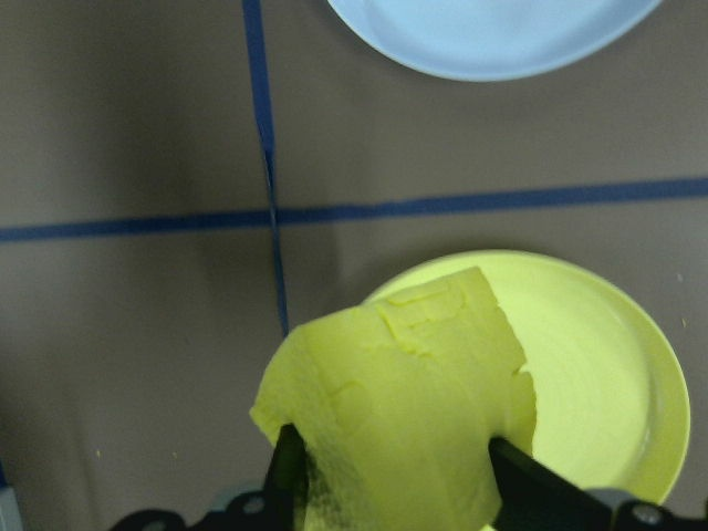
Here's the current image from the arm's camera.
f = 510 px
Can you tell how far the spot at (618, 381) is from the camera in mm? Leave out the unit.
272
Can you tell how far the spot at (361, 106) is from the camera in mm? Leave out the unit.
272
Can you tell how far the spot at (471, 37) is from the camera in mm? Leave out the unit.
249
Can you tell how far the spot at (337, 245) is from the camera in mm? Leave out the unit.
291
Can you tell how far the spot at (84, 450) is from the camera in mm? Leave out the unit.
363
